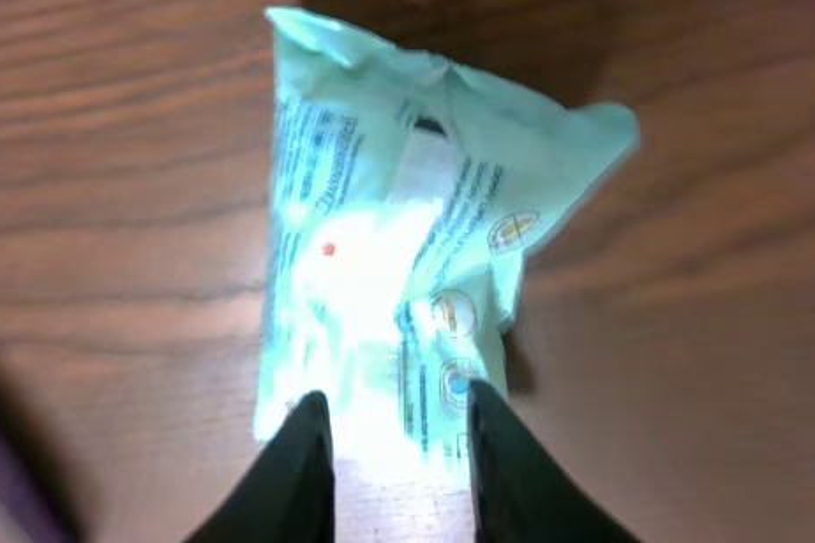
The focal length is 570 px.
What's the approach distance from the fingertips to the packet @ <440, 166>?
About 0.031 m, forward only.
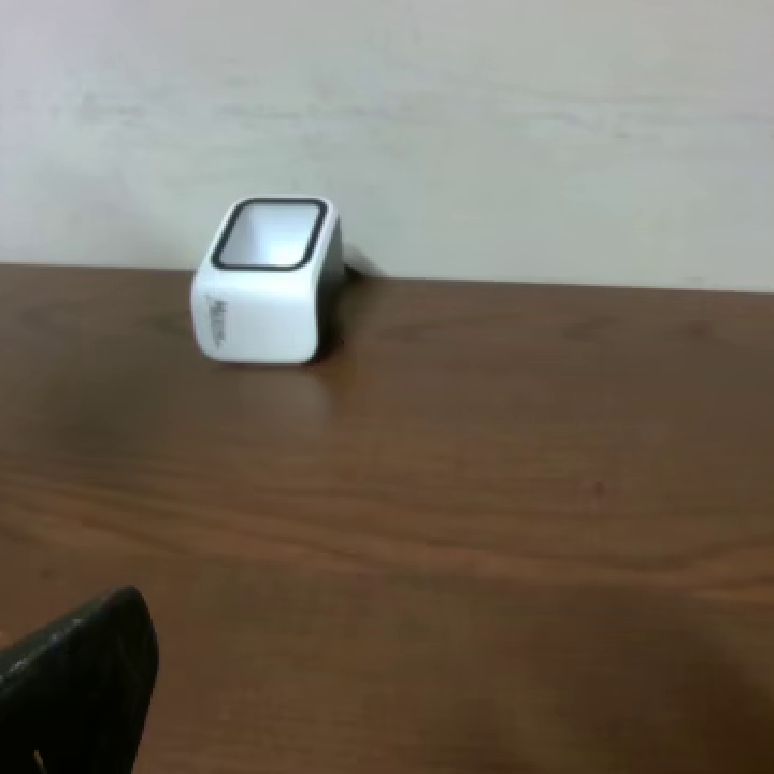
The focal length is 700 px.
What's the approach distance from the fingertips to the white box-shaped barcode scanner @ <271, 271>?
About 0.380 m, forward only.
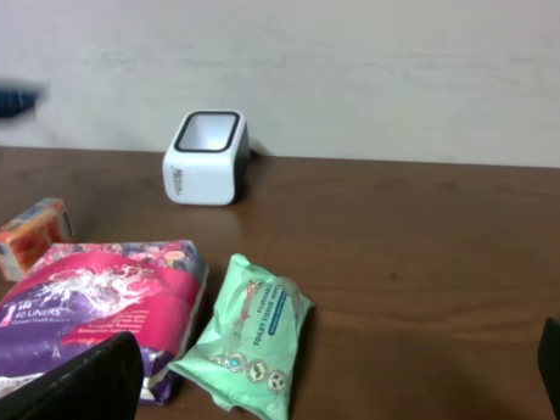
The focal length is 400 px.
What's the approach distance from the fingertips to the white box-shaped barcode scanner @ <208, 152>?
About 0.380 m, forward only.
